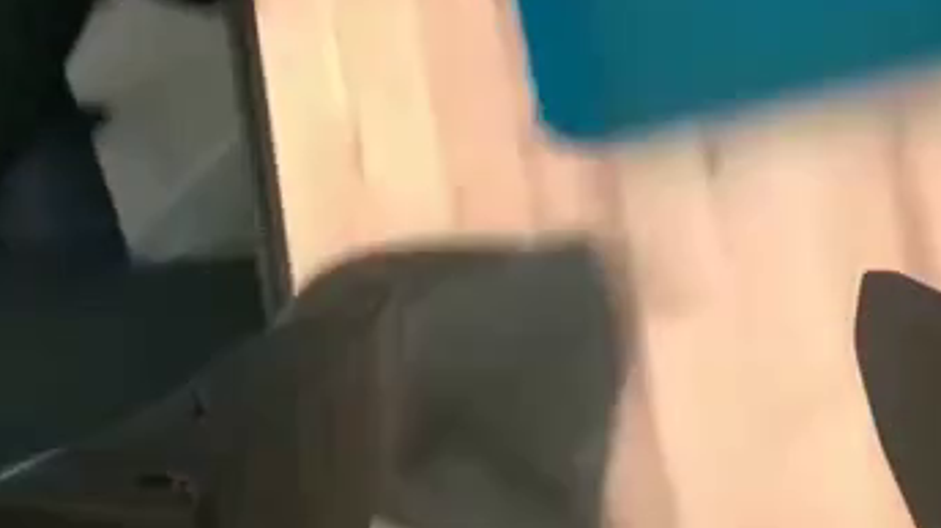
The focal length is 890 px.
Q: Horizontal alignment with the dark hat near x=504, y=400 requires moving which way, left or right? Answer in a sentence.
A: Aligning the TCP with the dark hat near x=504, y=400 requires a shift to the left.
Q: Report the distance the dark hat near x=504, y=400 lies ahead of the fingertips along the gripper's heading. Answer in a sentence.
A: Looking down the gripper's axis, the fingertips are behind the dark hat near x=504, y=400 by 284 mm.
